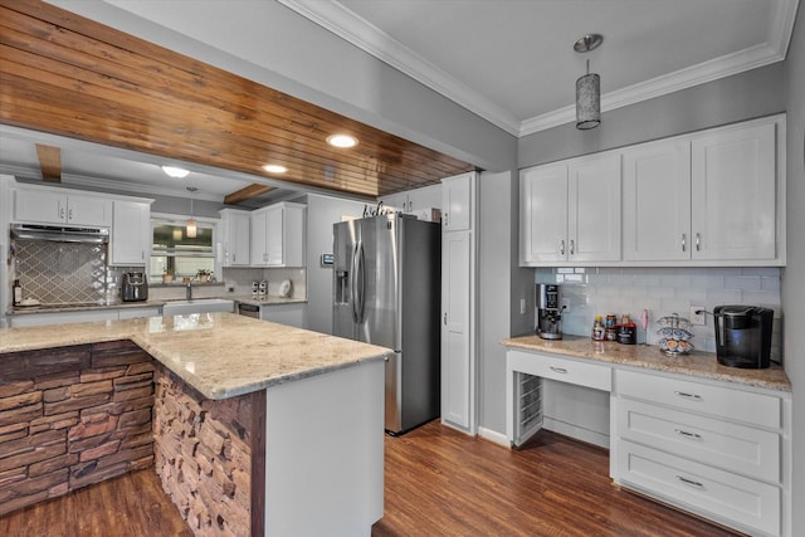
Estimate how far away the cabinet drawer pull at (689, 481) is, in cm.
202.3
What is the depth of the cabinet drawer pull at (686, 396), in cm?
203.3
